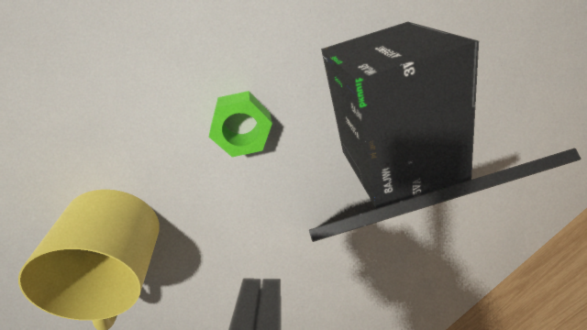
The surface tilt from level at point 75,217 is 90°.
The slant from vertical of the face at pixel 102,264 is 0°.
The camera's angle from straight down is 32°.
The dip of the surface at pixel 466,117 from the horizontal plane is 0°.
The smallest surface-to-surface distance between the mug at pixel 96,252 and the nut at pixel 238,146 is 8.8 cm.
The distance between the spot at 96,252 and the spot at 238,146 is 16.5 cm.
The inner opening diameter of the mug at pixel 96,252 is 7.0 cm.
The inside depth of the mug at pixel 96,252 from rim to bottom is 5.8 cm.
